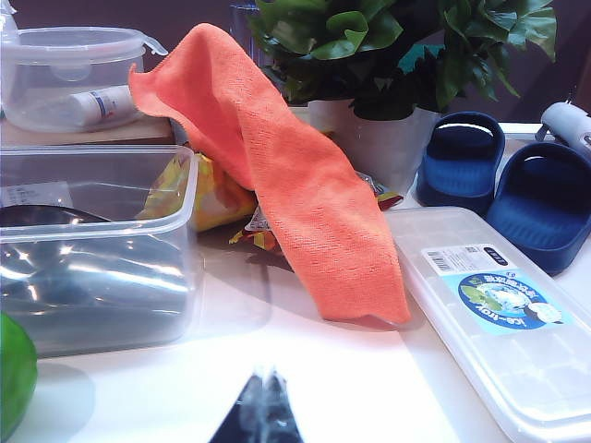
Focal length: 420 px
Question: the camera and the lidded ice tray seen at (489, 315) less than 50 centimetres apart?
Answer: yes

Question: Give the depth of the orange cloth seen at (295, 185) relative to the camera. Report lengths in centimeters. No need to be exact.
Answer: about 34 centimetres

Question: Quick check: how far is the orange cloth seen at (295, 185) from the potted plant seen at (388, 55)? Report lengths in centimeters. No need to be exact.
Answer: about 13 centimetres

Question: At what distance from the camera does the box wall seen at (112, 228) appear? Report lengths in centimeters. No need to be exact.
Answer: about 25 centimetres

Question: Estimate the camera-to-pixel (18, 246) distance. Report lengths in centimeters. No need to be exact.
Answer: about 25 centimetres

